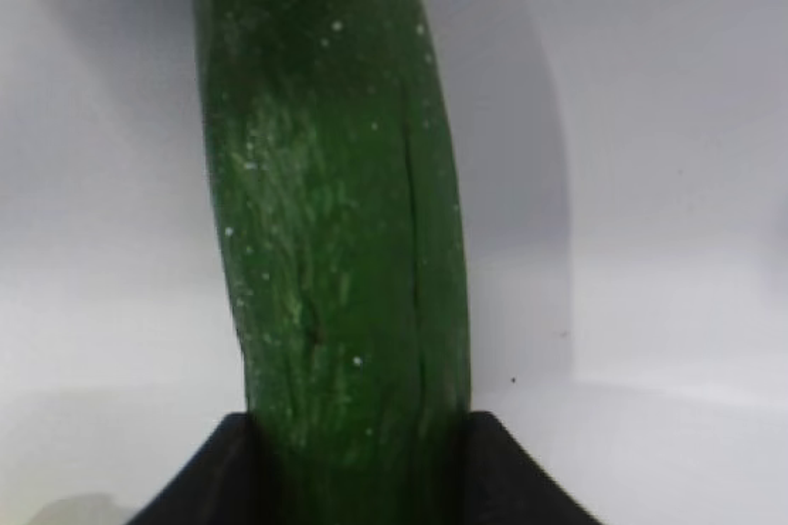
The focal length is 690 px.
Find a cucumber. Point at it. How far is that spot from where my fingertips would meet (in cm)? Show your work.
Where the fingertips would meet: at (356, 460), depth ≈ 12.1 cm
Cucumber: at (339, 284), depth ≈ 9.8 cm
Ahead = object depth − fingertip depth = 9.8 − 12.1 = -2.3 cm
Right of the fingertips ≈ -0.2 cm
Down from the fingertips ≈ -3.0 cm
Total distance = √(ahead² + right² + down²) = √((-2.3)² + (-0.2)² + (-3.0)²) = 3.8 cm
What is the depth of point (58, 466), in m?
0.148
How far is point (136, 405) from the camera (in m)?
0.148
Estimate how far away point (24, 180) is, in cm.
14.8
